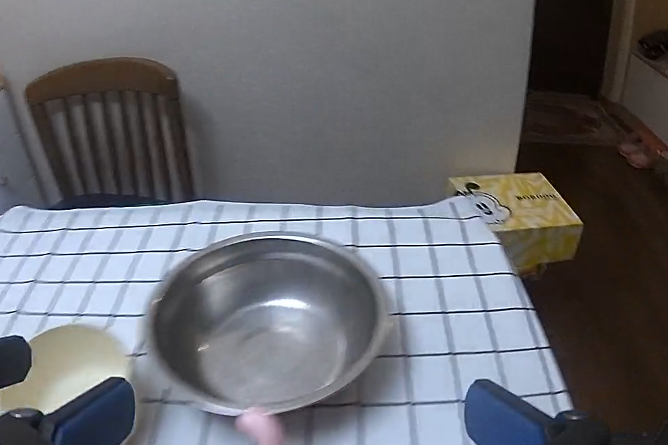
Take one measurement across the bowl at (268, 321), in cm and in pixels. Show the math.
True size ≈ 18.3 cm
Edge pixels: (145, 327), (388, 319)
Size in the image = sqrt((388 - 145)^2 + (327 - 319)^2) = 243 px
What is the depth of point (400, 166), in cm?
124.8
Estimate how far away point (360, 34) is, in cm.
103.8
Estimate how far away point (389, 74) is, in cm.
109.7
